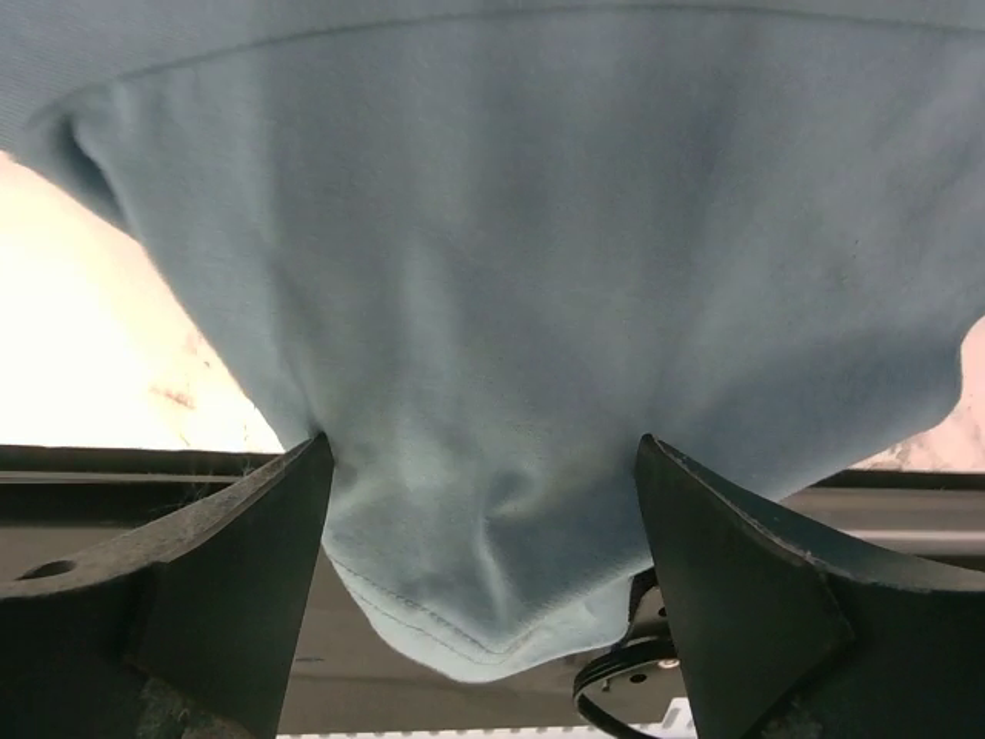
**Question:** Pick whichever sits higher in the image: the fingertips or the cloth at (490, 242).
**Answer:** the cloth at (490, 242)

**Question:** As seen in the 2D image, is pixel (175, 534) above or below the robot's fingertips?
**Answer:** below

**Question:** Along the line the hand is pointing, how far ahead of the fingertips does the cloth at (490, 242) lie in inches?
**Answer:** 0.8

